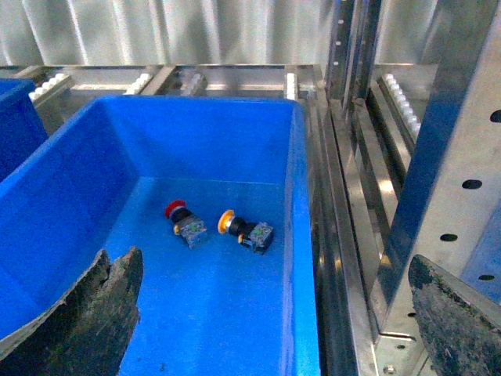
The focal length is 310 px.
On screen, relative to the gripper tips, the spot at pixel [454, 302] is lower.
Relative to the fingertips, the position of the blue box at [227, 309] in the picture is lower.
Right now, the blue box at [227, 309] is 13 in from the gripper tips.
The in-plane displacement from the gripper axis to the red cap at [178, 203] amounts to 5 in left and 8 in down.
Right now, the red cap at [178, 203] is 17 in from the gripper tips.
